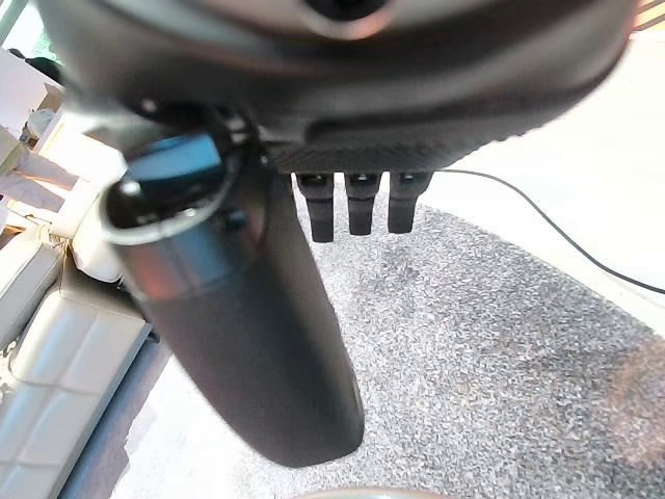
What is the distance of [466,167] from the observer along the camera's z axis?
49.6cm

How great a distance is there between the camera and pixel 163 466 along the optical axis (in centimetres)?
65.1

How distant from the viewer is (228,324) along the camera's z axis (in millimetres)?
63

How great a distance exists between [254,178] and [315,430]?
0.067 metres

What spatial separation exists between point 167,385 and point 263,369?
2.775ft

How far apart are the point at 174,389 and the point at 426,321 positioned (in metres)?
0.636

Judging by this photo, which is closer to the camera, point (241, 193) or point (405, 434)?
point (241, 193)

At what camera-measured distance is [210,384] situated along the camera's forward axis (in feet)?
0.237

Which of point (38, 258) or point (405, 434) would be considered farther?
point (38, 258)

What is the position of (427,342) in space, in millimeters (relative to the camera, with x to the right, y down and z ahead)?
(130, 112, 420)

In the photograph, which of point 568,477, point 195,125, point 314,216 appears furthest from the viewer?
point 568,477

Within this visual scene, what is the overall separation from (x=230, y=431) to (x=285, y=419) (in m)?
0.610

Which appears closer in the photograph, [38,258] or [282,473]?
[282,473]

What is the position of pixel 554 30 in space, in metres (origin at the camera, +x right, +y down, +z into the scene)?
(0.032, -0.033, 0.045)

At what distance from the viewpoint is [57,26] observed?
0.042m

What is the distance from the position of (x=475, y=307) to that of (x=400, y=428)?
0.182 meters

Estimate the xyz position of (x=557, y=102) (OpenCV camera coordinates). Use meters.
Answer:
(0.039, -0.027, 0.053)

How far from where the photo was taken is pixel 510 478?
0.307 m

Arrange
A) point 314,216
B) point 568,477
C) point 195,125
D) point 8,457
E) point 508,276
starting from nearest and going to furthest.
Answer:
point 195,125
point 314,216
point 568,477
point 508,276
point 8,457

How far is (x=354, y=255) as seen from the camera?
22.89 inches

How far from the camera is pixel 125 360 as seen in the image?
0.847 m

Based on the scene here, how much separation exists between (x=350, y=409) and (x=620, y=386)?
1.074 feet

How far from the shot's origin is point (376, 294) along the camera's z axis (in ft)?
1.676
